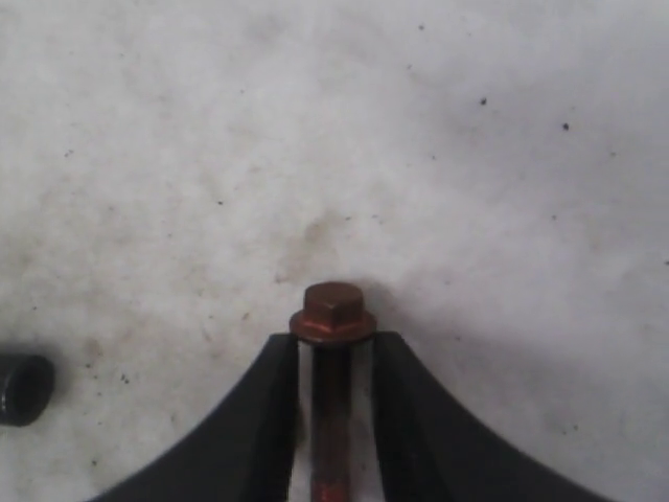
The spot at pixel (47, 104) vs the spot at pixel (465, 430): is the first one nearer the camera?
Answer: No
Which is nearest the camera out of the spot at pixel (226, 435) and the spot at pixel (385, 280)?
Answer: spot at pixel (226, 435)
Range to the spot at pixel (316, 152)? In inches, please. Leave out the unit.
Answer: 4.9
